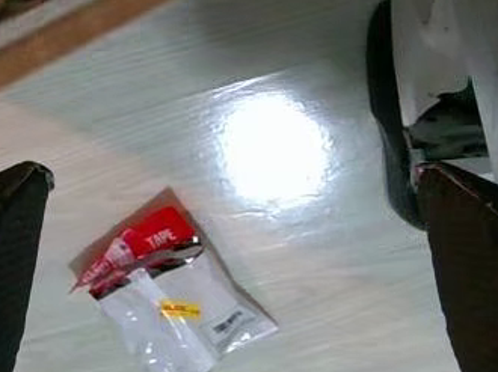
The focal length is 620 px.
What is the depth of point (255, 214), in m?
0.52
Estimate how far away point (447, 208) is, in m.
0.10
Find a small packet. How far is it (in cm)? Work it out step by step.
Position in the image: (160, 282)
Edges: (122, 336), (221, 262)
Apparent size = sqrt((221 - 122)**2 + (336 - 262)**2) = 124 px
Real size ~ 11.2 cm
Distance from the camera = focal length * real size / apparent size = 620 * 11.2 / 124 = 56.0 cm
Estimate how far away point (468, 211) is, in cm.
9.1
